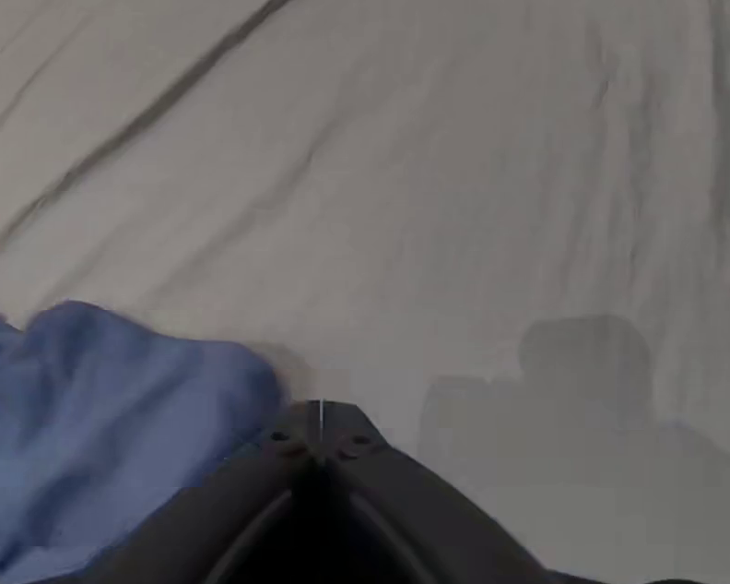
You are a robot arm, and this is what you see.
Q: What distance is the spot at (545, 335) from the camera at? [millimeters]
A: around 217 millimeters
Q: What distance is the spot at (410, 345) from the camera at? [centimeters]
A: around 23.0 centimeters
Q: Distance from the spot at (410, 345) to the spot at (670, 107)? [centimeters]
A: around 18.7 centimeters
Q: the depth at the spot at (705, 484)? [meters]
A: around 0.176 meters
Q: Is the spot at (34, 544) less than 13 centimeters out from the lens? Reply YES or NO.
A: NO
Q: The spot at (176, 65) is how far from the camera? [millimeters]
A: around 350 millimeters
